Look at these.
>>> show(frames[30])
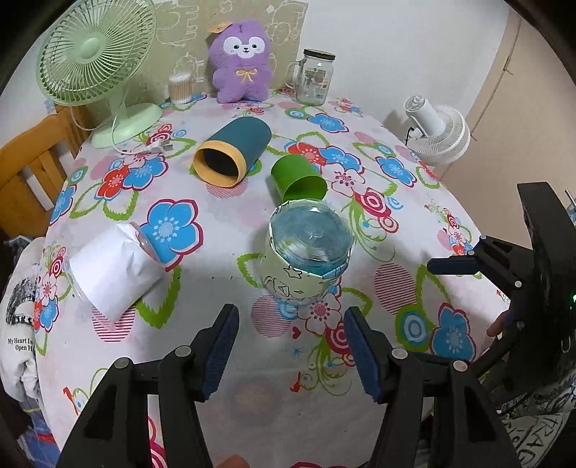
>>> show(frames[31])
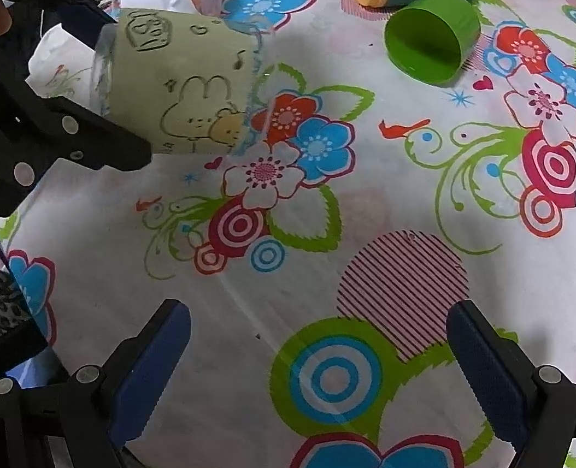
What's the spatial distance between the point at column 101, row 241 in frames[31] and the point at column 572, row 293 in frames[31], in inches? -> 10.2 inches
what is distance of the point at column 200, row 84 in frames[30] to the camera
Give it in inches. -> 16.1 inches
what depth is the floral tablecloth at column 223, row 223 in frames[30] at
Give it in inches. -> 9.0 inches
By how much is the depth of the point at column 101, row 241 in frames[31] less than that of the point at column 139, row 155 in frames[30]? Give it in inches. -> 4.0 inches
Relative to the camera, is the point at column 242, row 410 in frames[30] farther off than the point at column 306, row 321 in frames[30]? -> No
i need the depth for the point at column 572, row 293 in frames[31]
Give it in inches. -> 4.9 inches
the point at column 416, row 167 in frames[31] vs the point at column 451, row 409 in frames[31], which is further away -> The point at column 416, row 167 in frames[31]
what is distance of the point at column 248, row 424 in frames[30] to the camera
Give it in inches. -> 5.2 inches
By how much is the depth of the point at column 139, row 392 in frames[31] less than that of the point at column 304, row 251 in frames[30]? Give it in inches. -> 2.5 inches
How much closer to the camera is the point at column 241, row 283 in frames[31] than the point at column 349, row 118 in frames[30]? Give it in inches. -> 11.4 inches
